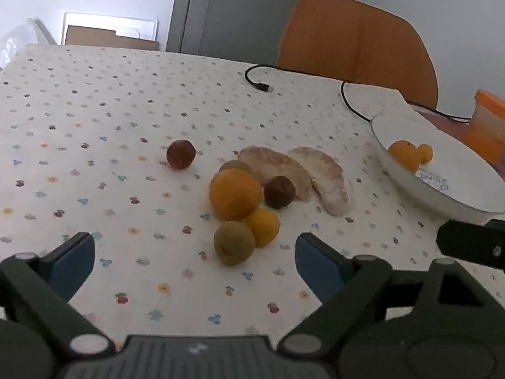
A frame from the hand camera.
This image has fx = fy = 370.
Operator: To grab the dark brown fruit located at (279,191) from the side while staying clear of the red fruit located at (180,153), approach from its right or left side, camera's view?
Robot: right
Operator: From the viewpoint of someone facing the lens, which side is the red fruit located at (180,153) on when compared to the dark brown fruit located at (279,191), right or left?
Robot: right
Operator: Turn the image upside down: which of the red fruit located at (180,153) or the greenish round fruit located at (233,243) would now appear higher?
Robot: the greenish round fruit
